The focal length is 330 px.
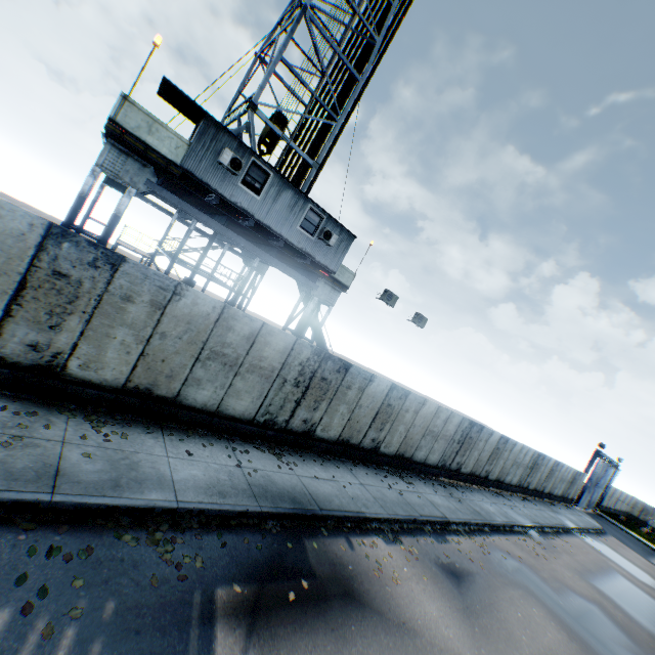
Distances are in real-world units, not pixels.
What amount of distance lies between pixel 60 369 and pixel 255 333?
4304 millimetres

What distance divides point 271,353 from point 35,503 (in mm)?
5747

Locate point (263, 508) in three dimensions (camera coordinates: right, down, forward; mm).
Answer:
(-1416, 3999, 7250)

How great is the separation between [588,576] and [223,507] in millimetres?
18300

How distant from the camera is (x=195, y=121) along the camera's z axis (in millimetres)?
10938

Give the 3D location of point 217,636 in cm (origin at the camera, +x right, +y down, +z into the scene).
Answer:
(-151, 422, 448)

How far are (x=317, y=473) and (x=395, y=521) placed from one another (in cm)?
286

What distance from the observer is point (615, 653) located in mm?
9688

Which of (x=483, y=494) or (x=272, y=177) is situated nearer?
(x=272, y=177)

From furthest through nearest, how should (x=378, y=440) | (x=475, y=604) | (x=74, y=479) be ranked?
(x=378, y=440) → (x=475, y=604) → (x=74, y=479)

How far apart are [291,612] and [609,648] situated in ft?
36.6

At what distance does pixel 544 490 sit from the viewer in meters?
27.0

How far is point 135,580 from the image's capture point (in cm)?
461

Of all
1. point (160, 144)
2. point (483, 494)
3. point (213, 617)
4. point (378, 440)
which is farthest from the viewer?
point (483, 494)

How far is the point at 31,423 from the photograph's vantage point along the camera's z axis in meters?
6.08

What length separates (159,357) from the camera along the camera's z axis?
313 inches

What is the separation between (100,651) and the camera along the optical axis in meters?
3.70

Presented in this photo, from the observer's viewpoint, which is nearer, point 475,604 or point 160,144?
point 475,604

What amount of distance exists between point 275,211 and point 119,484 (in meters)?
9.52

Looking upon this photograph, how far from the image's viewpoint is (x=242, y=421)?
9.71 meters

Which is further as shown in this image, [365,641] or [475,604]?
[475,604]

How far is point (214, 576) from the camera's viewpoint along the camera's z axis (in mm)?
5297

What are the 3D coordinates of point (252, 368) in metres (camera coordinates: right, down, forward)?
(-2.15, 1.19, 9.37)
